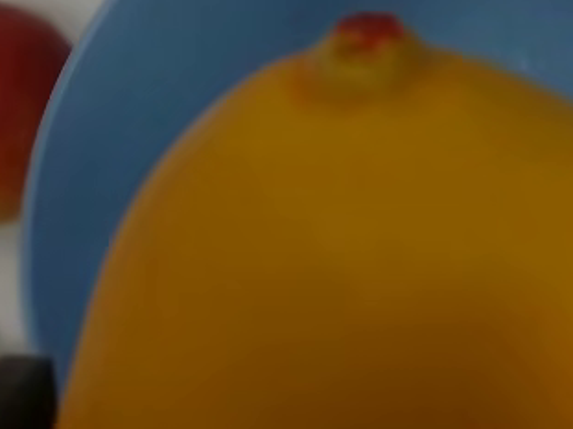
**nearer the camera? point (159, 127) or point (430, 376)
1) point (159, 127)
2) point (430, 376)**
2) point (430, 376)

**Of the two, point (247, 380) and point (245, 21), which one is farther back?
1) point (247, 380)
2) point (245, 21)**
2) point (245, 21)

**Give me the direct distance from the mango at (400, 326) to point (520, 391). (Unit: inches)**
0.4 inches

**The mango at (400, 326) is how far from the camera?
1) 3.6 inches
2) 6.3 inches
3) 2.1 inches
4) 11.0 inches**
1) 3.6 inches

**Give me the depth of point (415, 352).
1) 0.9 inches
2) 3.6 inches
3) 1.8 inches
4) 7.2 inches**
2) 3.6 inches

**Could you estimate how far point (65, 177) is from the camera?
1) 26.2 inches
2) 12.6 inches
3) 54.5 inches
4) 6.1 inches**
2) 12.6 inches

